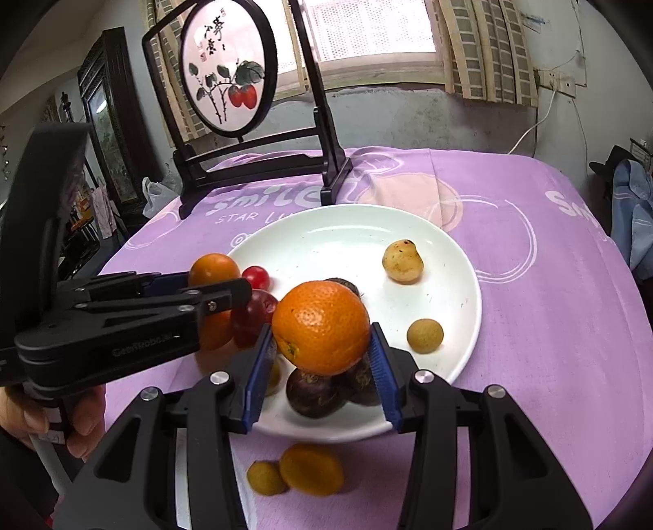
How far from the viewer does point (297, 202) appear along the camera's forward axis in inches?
15.27

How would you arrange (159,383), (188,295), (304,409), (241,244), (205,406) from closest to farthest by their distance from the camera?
(205,406), (188,295), (304,409), (159,383), (241,244)

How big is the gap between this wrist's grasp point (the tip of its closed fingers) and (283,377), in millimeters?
77

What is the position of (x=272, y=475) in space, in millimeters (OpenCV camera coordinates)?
(-31, 129, 112)

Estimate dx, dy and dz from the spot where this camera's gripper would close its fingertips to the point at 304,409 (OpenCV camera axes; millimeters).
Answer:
(-13, 55, 12)

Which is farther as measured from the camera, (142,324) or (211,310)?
(211,310)

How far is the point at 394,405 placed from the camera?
0.228 ft

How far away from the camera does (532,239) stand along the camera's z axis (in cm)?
21.3

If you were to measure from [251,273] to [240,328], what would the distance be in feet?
0.282

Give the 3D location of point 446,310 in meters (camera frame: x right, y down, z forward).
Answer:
(0.103, 0.037, 0.192)

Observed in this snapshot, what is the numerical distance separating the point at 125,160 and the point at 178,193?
48.2 cm

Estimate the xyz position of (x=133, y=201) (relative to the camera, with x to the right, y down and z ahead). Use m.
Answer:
(-1.287, -0.442, 1.297)

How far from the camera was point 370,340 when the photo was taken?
112 millimetres

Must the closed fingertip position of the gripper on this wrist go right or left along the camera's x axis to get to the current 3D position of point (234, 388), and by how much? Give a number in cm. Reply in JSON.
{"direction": "left", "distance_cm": 3.1}

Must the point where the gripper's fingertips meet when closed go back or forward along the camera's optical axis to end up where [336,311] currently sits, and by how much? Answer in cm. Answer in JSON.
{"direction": "back", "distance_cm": 2.5}

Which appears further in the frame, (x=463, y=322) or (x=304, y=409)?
(x=463, y=322)

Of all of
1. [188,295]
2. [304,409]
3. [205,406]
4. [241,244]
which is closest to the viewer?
[205,406]

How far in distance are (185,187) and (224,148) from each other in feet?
0.473

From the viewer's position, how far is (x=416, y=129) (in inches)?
32.65

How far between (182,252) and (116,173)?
1569mm

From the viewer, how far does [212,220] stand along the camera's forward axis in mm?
410

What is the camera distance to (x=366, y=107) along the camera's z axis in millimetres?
828

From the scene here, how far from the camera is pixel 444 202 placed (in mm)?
293

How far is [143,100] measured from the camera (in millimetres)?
974

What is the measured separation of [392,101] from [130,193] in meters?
1.632

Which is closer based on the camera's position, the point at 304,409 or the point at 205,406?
the point at 205,406

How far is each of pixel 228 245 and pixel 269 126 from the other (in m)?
0.893
